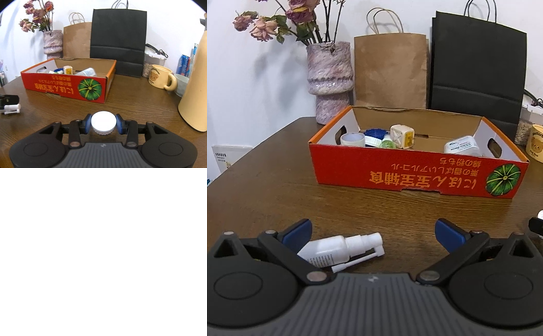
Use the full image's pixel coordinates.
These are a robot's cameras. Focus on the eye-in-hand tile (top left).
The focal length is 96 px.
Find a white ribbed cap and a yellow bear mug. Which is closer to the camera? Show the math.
White ribbed cap: pixel (103, 122), depth ≈ 12.5 cm
Yellow bear mug: pixel (161, 79), depth ≈ 32.6 cm
Compare the depths: 12.5 < 32.6
Answer: white ribbed cap
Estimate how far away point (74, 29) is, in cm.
44.4
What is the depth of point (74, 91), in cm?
24.0
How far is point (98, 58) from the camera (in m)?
0.409
